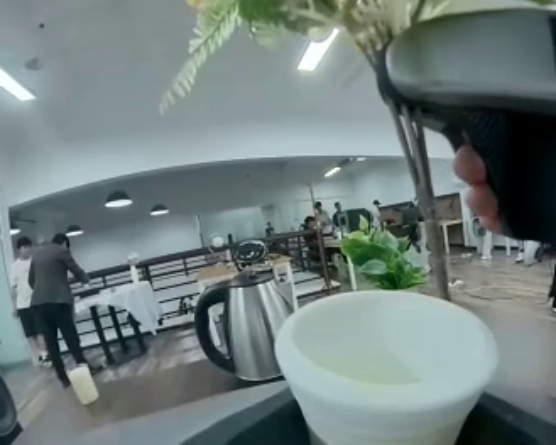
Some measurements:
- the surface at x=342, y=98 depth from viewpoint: 382 cm.
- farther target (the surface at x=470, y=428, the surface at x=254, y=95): The surface at x=254, y=95.
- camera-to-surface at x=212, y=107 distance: 348 cm.
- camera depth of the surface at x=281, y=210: 497 cm.
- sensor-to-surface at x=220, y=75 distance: 346 cm.
